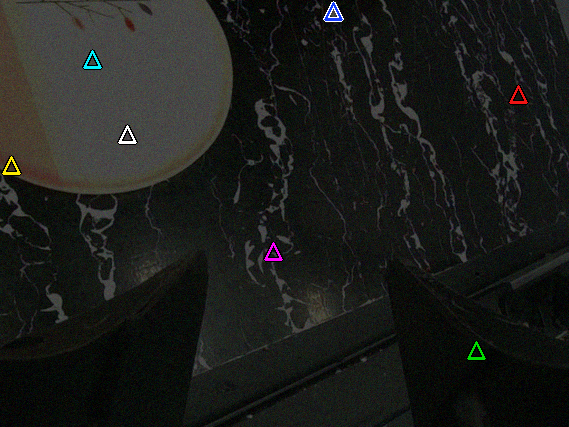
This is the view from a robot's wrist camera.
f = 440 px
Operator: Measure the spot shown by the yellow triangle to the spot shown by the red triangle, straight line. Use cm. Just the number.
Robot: 58.0
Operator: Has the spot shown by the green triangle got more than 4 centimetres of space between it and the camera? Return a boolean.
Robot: True
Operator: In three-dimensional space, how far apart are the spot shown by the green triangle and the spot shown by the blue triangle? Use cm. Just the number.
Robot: 43.6
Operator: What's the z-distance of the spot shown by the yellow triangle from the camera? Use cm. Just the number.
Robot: 28.2
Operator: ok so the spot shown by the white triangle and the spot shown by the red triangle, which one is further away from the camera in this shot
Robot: spot shown by the red triangle
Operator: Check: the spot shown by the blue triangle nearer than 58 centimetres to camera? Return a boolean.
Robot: True
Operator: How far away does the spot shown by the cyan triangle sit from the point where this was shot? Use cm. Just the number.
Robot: 32.1
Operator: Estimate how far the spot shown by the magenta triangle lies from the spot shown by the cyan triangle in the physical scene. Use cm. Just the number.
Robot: 20.0
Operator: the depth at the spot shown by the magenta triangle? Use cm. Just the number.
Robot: 36.7
